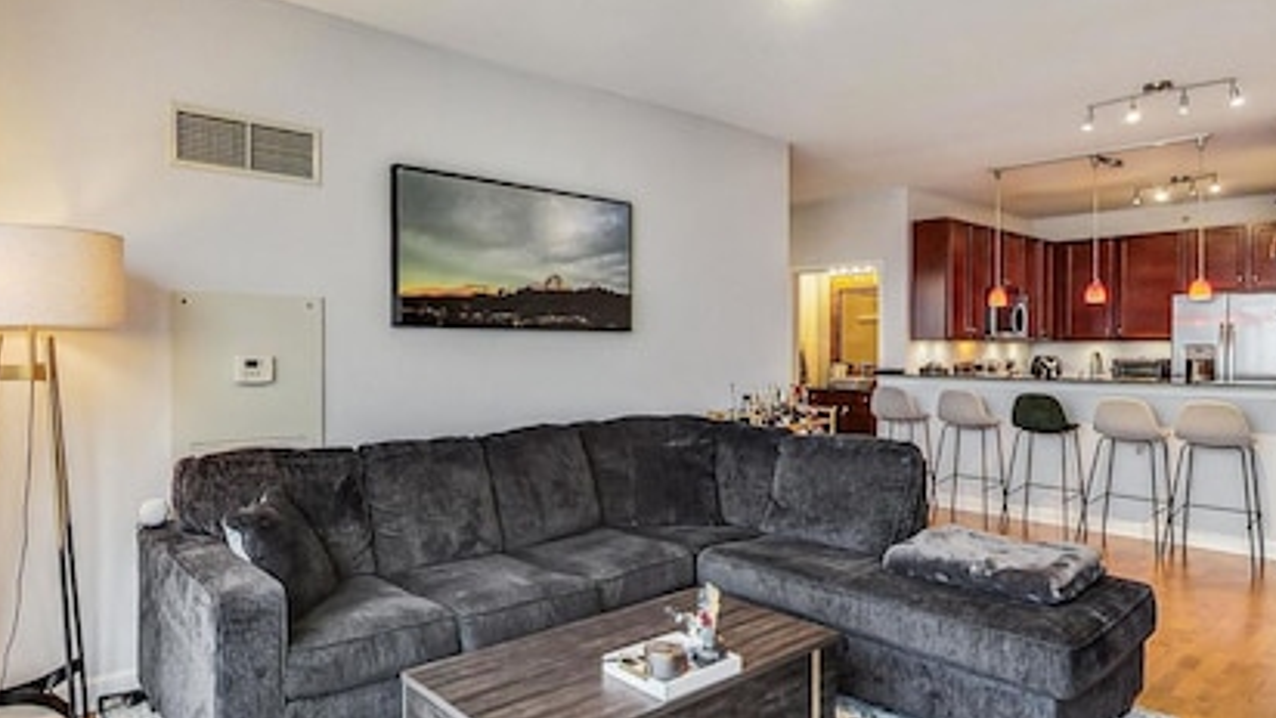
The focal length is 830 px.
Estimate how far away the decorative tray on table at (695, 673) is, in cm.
213.9
